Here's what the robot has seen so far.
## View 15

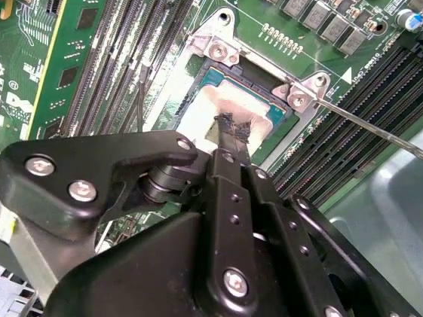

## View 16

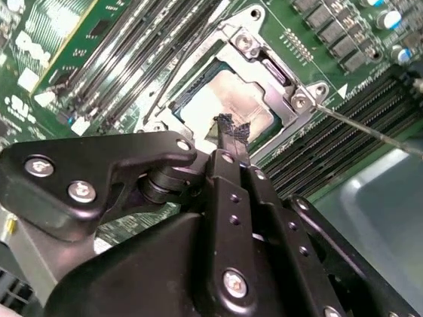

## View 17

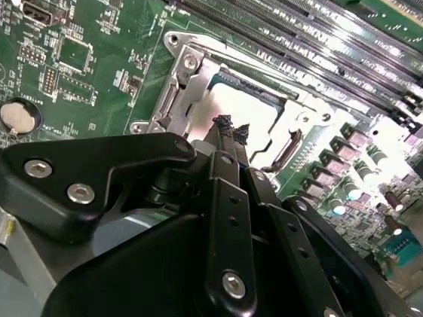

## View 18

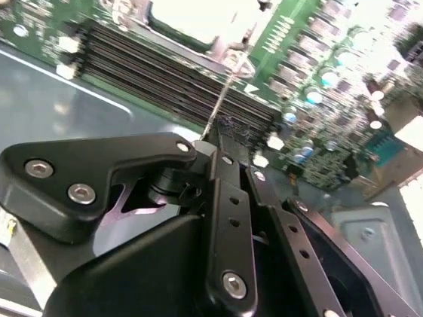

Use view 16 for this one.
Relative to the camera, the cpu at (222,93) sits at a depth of 17 cm.
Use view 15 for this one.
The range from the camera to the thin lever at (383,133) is 11 cm.
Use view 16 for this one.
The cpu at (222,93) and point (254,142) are 4 cm apart.
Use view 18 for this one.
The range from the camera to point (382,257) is 17 cm.
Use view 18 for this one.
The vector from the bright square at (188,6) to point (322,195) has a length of 18 cm.
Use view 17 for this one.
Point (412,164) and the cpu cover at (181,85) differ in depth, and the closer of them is the cpu cover at (181,85).
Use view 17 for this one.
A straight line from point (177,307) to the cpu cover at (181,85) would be 12 cm long.
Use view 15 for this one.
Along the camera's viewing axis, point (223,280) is 6 cm out.
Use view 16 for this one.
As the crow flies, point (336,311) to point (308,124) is 13 cm.
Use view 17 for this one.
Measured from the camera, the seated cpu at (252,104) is 16 cm away.
